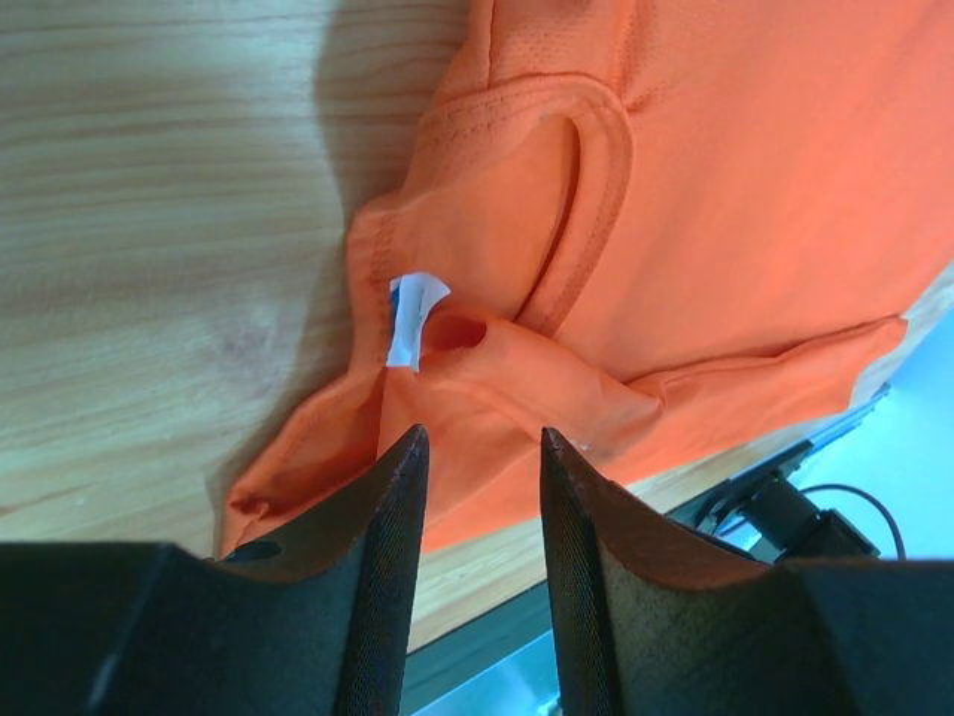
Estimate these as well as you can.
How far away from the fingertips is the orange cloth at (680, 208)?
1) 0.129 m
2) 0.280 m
1
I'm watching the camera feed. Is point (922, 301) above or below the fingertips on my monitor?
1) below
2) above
2
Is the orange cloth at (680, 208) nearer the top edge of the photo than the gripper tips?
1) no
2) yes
2
